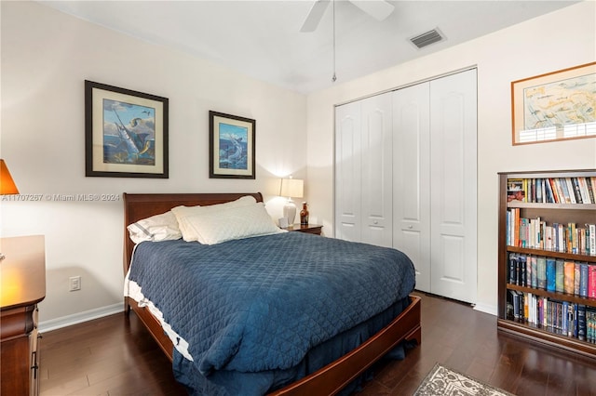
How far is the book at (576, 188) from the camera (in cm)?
210.5
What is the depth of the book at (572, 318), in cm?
209.2
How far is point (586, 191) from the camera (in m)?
2.076
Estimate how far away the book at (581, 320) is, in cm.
204.9
